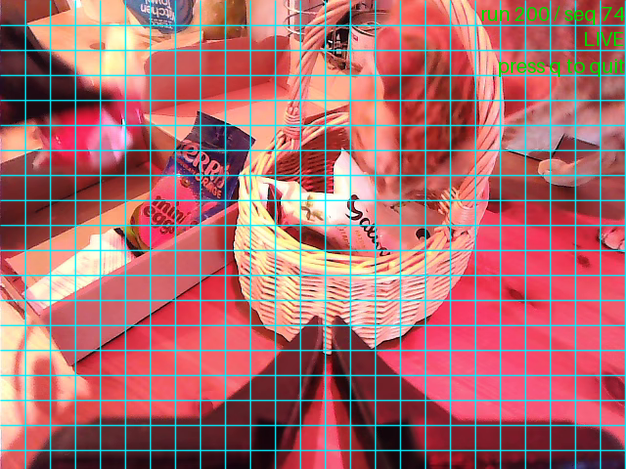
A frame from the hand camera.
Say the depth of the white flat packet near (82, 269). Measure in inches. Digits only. 16.2
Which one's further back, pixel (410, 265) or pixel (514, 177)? pixel (514, 177)
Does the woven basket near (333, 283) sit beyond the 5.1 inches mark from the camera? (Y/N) Y
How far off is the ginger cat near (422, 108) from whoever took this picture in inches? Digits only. 10.5
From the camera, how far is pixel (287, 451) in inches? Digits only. 2.9
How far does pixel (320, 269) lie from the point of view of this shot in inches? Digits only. 11.1
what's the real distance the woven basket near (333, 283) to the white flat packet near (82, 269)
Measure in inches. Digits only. 10.1
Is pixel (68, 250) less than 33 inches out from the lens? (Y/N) Y
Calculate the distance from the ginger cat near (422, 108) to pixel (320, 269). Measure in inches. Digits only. 4.6
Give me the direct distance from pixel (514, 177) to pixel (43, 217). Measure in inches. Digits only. 21.5
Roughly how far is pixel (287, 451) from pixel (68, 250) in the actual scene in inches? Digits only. 16.8
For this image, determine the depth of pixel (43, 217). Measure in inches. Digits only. 18.0
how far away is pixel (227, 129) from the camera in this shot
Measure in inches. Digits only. 16.2
